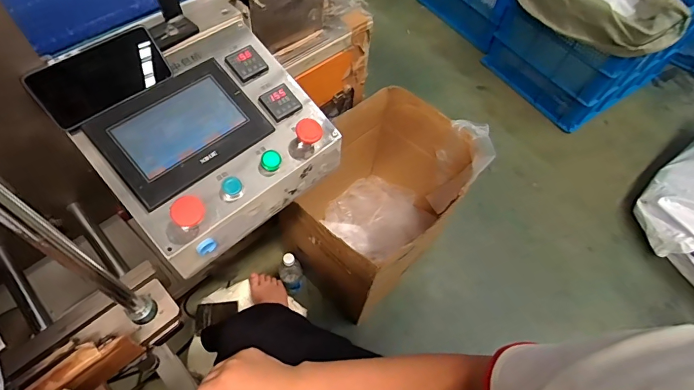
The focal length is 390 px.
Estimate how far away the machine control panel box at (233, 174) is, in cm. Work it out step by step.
Endpoints: (127, 209), (293, 78)
True size ≈ 31.8 cm
Apparent size = √((293 − 127)² + (209 − 78)²) = 211 px
Depth = focal length × true size / apparent size = 390 × 31.8 / 211 = 58.8 cm
